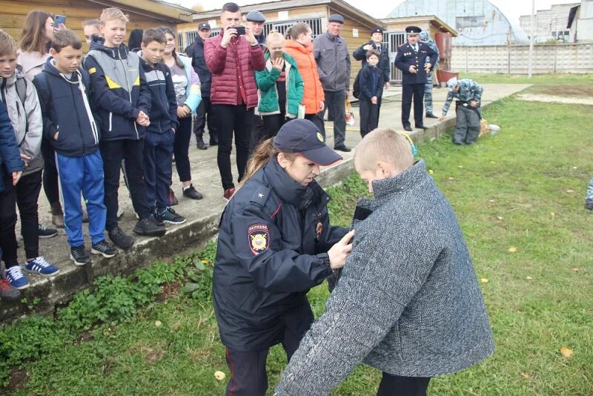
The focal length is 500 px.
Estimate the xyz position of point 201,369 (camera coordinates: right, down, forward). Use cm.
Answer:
(-64, 115, 337)

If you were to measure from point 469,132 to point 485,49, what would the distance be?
29.4m

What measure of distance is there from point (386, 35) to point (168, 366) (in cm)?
2212

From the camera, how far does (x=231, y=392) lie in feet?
8.11

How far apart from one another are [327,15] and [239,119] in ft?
37.8

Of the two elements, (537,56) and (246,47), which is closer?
(246,47)

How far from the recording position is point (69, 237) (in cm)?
377

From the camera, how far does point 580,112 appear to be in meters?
14.6

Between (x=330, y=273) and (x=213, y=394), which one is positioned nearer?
(x=330, y=273)

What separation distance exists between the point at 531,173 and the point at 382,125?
11.2ft

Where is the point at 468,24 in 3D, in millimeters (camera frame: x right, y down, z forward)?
(16814, -17032, 49250)

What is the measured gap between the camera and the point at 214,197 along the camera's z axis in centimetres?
550

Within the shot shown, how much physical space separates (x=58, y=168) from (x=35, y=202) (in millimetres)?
302

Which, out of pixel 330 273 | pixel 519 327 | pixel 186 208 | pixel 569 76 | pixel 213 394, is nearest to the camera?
pixel 330 273

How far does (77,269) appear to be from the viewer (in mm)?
3732

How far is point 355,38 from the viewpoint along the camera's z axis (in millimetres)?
17719

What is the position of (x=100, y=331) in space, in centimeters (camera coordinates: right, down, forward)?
(-142, 96, 363)

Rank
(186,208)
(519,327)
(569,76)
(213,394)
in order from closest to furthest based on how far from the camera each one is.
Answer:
(213,394) → (519,327) → (186,208) → (569,76)

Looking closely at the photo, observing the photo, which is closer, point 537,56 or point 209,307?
point 209,307

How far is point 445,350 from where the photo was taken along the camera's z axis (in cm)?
192

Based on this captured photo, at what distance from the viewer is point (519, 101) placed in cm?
1714

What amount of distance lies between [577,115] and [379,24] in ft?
26.5

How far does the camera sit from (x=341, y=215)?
630 centimetres
